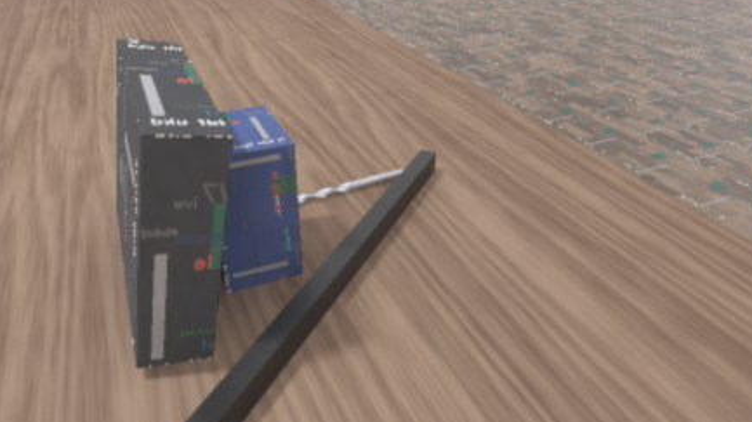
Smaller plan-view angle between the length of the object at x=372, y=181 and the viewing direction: 60°
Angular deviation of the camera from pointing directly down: 58°
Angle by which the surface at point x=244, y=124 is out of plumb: 90°
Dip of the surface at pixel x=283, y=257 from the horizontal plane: 90°
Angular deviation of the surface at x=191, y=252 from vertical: 0°
